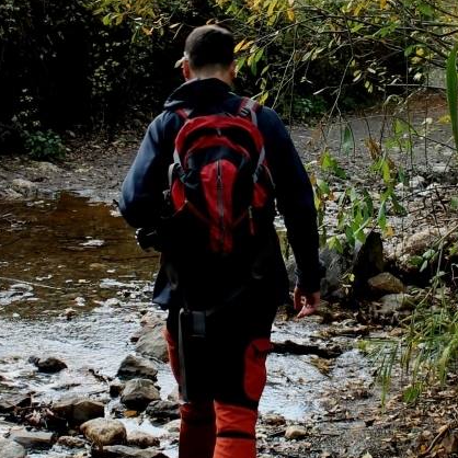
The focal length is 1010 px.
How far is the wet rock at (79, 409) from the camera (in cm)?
555.9
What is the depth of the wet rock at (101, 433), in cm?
526.6
